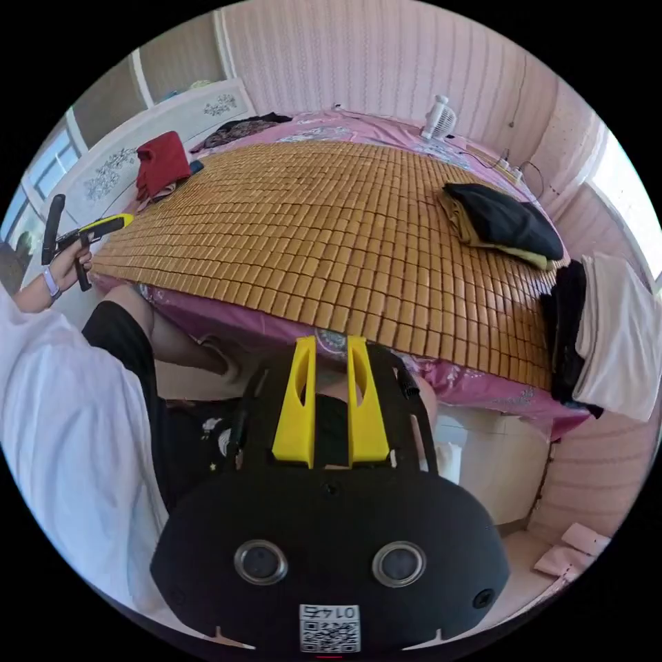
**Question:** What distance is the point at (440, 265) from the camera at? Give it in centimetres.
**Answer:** 28.8 cm, roughly.

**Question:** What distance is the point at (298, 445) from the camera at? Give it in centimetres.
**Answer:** Around 6.1 cm.

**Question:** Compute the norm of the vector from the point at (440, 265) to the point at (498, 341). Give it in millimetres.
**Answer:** Around 160 mm.

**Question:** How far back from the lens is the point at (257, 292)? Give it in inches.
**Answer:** Its depth is about 11.1 in.

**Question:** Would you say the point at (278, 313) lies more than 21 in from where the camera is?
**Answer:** No.

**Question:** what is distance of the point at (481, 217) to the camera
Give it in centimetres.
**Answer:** Its depth is about 26.2 cm.

